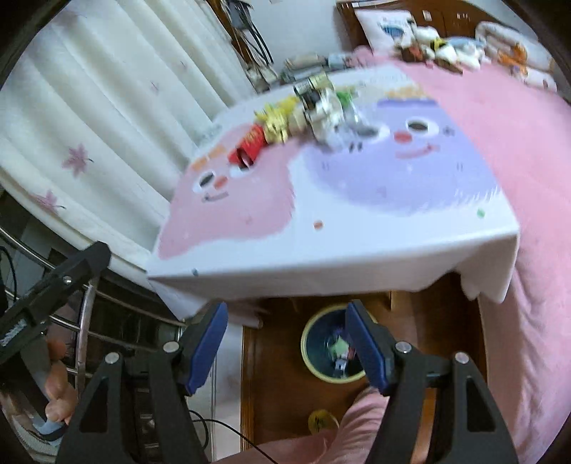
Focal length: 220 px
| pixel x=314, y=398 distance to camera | 70.3 centimeters |
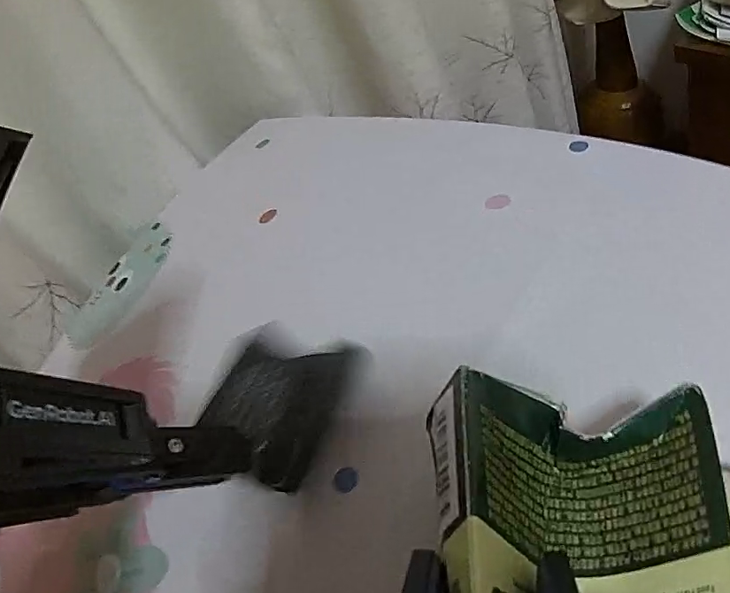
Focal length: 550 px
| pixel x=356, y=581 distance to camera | 17.3 centimeters |
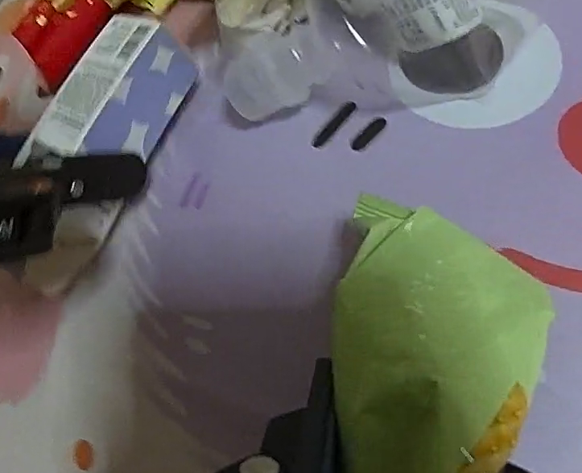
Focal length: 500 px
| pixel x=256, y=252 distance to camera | 17.4 centimeters |
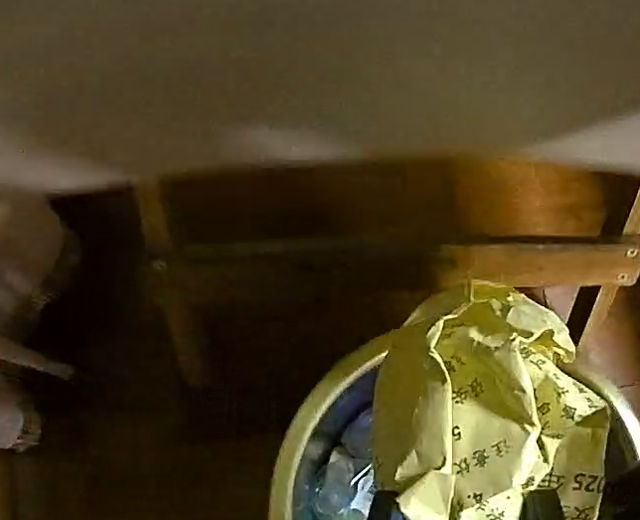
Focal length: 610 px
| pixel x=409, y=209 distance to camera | 63.4 centimeters |
